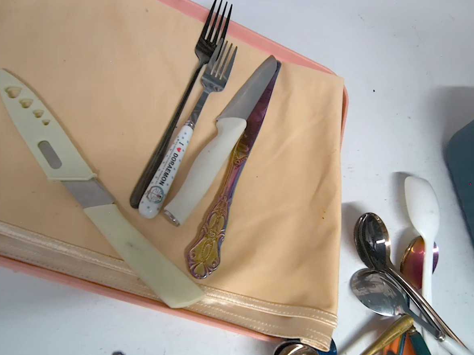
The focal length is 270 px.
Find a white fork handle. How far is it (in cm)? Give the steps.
Location: (158, 189)
Endpoints: (144, 217), (188, 124)
Apparent size = sqrt((188 - 144)**2 + (217 - 124)**2) = 103 px
Real size ~ 8.3 cm
Depth = focal length * real size / apparent size = 270 * 8.3 / 103 = 21.8 cm
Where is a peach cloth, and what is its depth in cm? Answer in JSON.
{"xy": [93, 43], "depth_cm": 24.3}
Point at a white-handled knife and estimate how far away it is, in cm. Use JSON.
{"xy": [56, 154], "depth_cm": 20.7}
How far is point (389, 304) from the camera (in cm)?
25.3
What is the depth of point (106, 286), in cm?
19.7
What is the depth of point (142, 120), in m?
0.237
